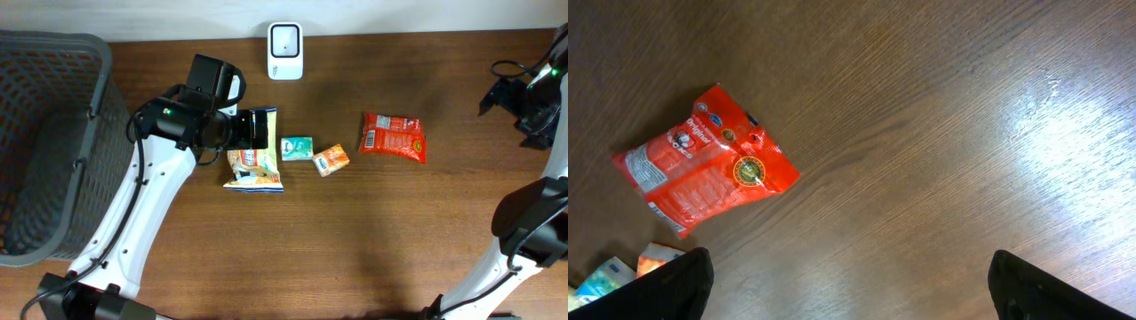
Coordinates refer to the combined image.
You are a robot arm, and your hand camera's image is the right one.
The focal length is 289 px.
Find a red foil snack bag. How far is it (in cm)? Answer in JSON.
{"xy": [706, 160], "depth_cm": 25.3}
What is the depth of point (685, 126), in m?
0.239
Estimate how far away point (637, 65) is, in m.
0.263
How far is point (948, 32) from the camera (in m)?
0.228
